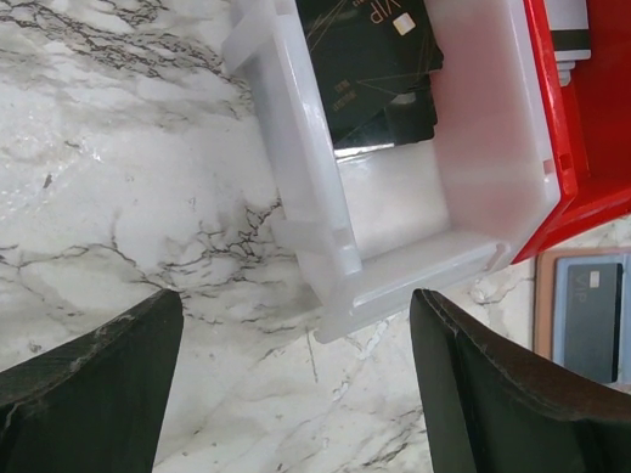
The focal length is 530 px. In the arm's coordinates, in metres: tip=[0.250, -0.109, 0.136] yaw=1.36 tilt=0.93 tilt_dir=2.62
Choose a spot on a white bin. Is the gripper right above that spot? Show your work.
White bin: at (423, 213)
Spot straight below the gripper: (209, 272)
Gap right in the picture ≈ 0.123 m
Gap up in the picture ≈ 0.032 m
Picture right, in the arm's axes = (cos(yaw), sin(yaw)) = (cos(1.36), sin(1.36)) = (0.209, 0.978)
Picture up, in the arm's axes = (-sin(yaw), cos(yaw)) = (-0.978, 0.209)
Move = gap right × picture right + gap up × picture up = 0.123 × (0.209, 0.978) + 0.032 × (-0.978, 0.209) = (-0.006, 0.127) m
Goal = tip + move = (0.250, -0.109) + (-0.006, 0.127) = (0.244, 0.018) m
Distance to move = √((-0.006)² + 0.127²) = 0.127 m
Lined up (within 0.02 m)? 0.127 ≥ 0.02, so no
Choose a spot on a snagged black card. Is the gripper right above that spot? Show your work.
Snagged black card: at (377, 55)
Spot straight below the gripper: (209, 272)
Gap right in the picture ≈ 0.076 m
Gap up in the picture ≈ 0.109 m
Picture right, in the arm's axes = (cos(yaw), sin(yaw)) = (cos(1.36), sin(1.36)) = (0.209, 0.978)
Picture up, in the arm's axes = (-sin(yaw), cos(yaw)) = (-0.978, 0.209)
Move = gap right × picture right + gap up × picture up = 0.076 × (0.209, 0.978) + 0.109 × (-0.978, 0.209) = (-0.091, 0.097) m
Goal = tip + move = (0.250, -0.109) + (-0.091, 0.097) = (0.159, -0.012) m
Distance to move = √((-0.091)² + 0.097²) = 0.133 m
Lined up (within 0.02 m)? 0.133 ≥ 0.02, so no
